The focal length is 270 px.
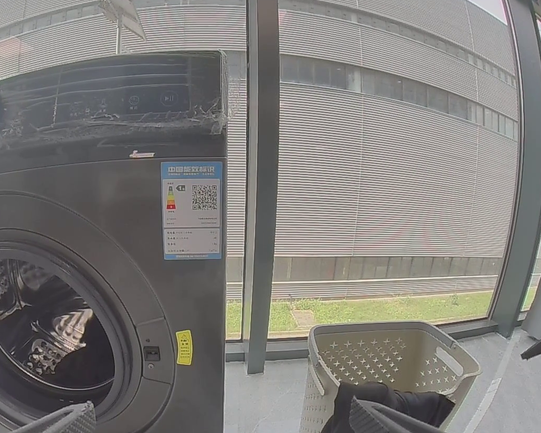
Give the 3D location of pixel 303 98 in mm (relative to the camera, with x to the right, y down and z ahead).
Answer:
(121, -411, 953)

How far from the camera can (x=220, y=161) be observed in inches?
11.75

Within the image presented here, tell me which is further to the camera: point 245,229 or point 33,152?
point 245,229

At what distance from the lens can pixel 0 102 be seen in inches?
8.74

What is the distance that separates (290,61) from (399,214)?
0.72 m

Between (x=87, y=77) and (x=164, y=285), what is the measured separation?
25.8cm

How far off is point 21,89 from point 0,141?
68mm

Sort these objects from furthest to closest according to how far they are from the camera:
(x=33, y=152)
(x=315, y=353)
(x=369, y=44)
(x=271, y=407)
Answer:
(x=369, y=44) > (x=271, y=407) > (x=315, y=353) > (x=33, y=152)

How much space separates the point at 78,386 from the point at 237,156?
2.626ft

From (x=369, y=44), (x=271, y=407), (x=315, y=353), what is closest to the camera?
(x=315, y=353)

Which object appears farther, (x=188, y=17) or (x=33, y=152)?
(x=188, y=17)

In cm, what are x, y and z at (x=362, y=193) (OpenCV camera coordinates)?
(35.4, -9.4, 106.7)

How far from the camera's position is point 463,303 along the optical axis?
1325 millimetres

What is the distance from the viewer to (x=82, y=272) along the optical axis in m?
0.28

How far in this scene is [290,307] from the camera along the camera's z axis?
1.08 metres

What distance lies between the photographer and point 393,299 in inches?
46.98

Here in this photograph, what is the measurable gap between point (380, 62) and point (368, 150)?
0.34 m

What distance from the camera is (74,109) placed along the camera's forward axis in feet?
0.81

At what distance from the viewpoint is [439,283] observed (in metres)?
1.25

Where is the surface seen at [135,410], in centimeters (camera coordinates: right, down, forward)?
(-19.9, 29.4, 31.5)

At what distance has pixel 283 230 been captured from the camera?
40.18 inches

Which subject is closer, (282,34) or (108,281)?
(108,281)

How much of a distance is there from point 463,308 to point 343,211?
0.98 m
